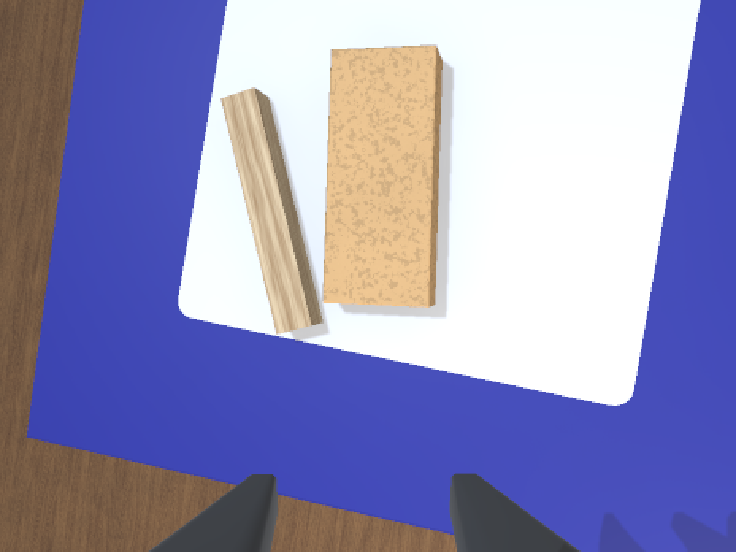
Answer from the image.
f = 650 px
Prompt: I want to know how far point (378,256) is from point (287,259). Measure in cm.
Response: 5.6

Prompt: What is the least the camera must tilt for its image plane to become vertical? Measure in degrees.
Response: 76

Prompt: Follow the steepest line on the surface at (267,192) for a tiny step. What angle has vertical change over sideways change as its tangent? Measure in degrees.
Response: 0

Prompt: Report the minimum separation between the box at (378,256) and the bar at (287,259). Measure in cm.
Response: 1.2

